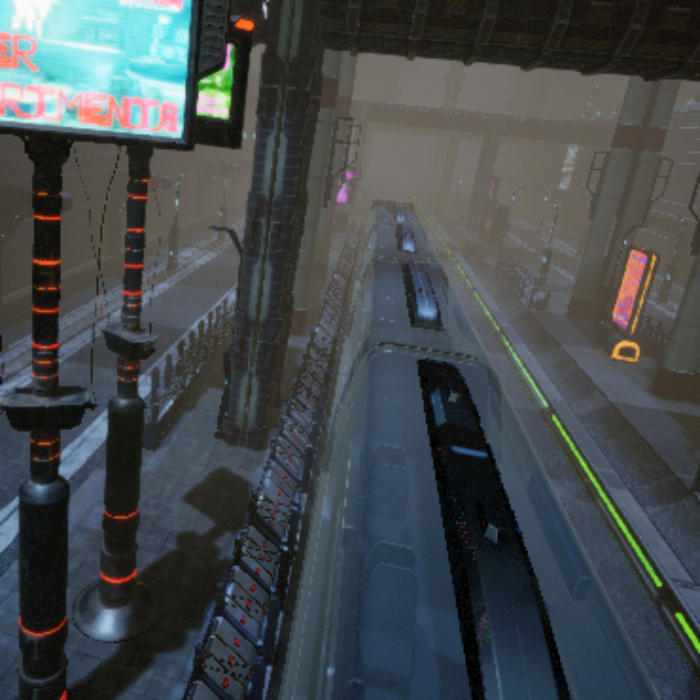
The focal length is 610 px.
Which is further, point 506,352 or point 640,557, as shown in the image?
point 506,352

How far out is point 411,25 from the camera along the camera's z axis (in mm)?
12496

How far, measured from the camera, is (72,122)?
4890 millimetres

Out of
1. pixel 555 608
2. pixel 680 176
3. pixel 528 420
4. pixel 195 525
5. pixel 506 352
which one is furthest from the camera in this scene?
pixel 680 176

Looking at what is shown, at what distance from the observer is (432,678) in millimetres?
6487

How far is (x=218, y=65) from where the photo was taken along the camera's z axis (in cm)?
530

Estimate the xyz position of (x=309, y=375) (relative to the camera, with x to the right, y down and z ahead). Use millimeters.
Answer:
(-1451, 773, 19923)

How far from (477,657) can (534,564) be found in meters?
12.4

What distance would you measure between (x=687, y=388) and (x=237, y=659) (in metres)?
21.2

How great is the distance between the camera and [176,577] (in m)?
11.2

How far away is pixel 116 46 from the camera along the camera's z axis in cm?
484

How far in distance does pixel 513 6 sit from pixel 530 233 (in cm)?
6347

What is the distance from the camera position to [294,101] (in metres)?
13.2

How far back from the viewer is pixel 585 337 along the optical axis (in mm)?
32259

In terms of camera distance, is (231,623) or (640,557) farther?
(640,557)

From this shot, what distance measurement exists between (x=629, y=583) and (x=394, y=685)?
11603 mm

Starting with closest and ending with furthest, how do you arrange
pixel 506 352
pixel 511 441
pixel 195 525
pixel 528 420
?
pixel 195 525
pixel 511 441
pixel 528 420
pixel 506 352

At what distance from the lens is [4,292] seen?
24621 mm

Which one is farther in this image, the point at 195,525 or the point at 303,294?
the point at 303,294

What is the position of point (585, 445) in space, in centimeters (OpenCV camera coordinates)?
(720, 291, 2094)

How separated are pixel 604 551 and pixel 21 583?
47.2 ft

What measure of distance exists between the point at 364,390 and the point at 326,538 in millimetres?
2592

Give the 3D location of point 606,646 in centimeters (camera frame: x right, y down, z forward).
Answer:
(497, 588, 1368)
